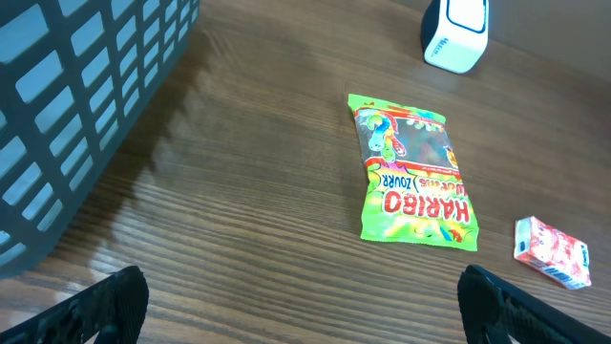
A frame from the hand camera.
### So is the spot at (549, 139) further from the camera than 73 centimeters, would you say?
no

